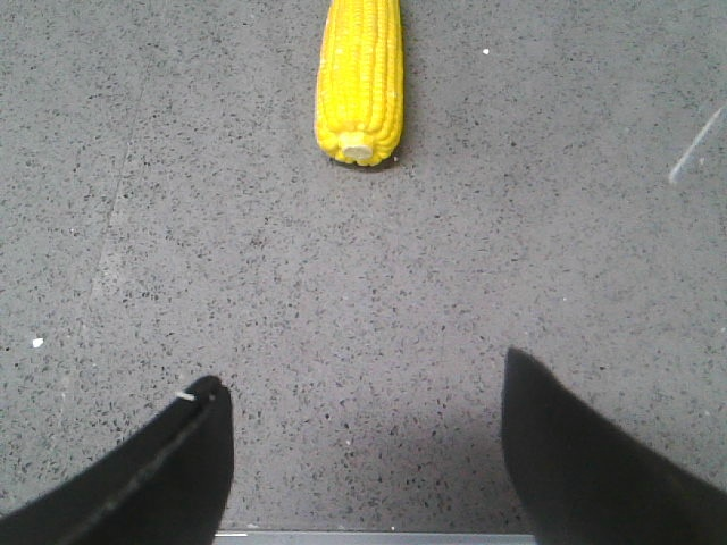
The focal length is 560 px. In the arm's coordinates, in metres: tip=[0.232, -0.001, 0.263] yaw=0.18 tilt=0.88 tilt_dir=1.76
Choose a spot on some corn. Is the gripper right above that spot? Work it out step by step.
Corn: pixel (359, 93)
Where the gripper would land: (376, 504)
Error right in the picture ≈ -0.005 m
Error up in the picture ≈ 0.204 m
Picture right, in the arm's axes = (cos(yaw), sin(yaw)) = (cos(0.18), sin(0.18)) = (0.984, 0.179)
Picture up, in the arm's axes = (-sin(yaw), cos(yaw)) = (-0.179, 0.984)
Move = error right × picture right + error up × picture up = -0.005 × (0.984, 0.179) + 0.204 × (-0.179, 0.984) = (-0.041, 0.200) m
Target = tip + move = (0.232, -0.001) + (-0.041, 0.200) = (0.191, 0.199) m
Length of the move = √((-0.041)² + 0.200²) = 0.204 m
Lined up (within 0.02 m)? 0.204 ≥ 0.02, so no
